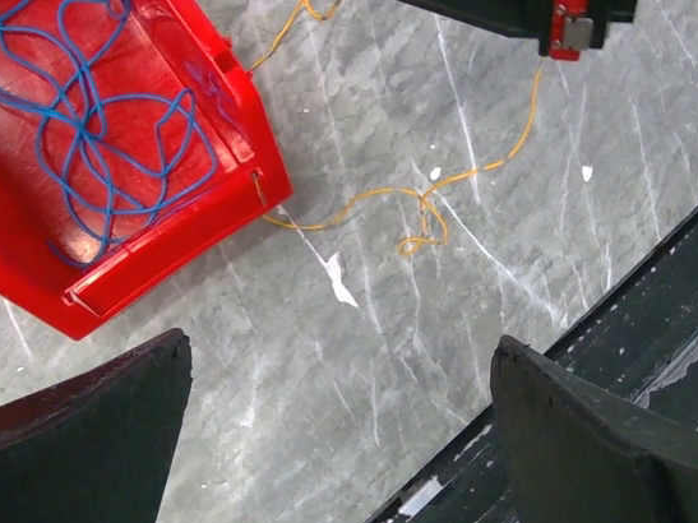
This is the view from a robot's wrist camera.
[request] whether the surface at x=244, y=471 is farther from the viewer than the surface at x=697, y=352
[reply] no
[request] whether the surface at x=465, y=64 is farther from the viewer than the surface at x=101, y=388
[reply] yes
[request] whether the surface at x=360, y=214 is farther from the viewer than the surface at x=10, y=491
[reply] yes
